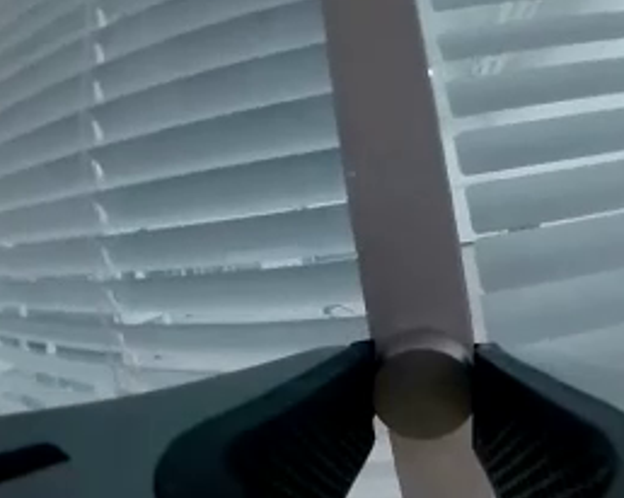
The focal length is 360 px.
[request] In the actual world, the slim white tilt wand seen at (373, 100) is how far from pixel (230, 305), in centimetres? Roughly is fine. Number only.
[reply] 11
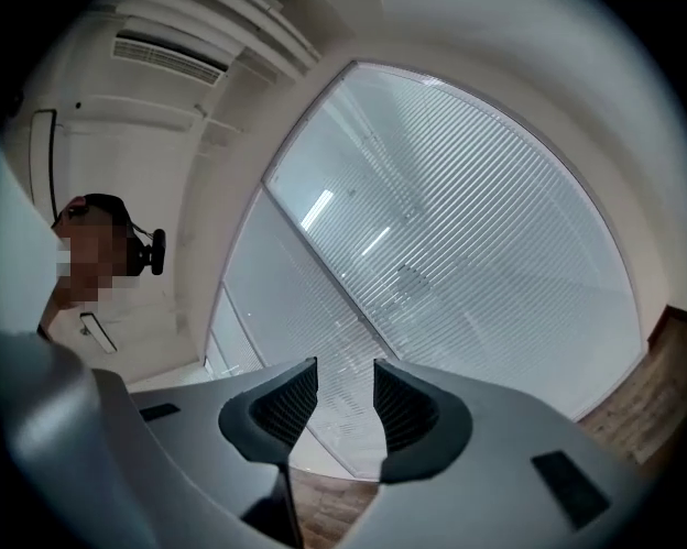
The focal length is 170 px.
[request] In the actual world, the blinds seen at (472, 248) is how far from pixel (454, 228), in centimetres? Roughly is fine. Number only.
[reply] 9
